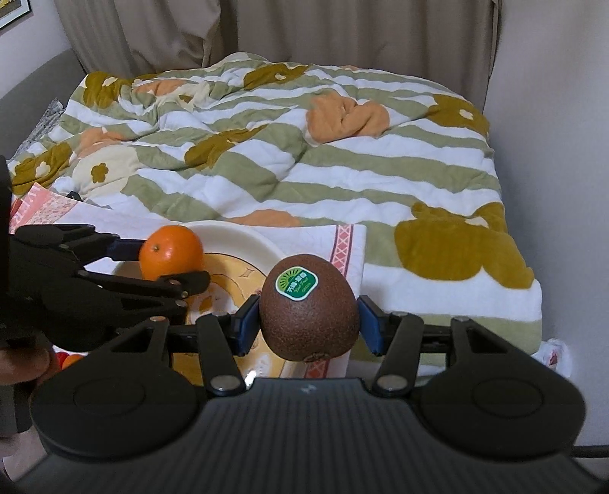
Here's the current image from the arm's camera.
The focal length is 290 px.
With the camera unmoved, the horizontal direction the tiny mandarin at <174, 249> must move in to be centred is right.
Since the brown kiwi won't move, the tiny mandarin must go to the right in the image to meet it.
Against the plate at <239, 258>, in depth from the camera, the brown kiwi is closer.
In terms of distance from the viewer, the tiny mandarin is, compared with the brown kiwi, farther.
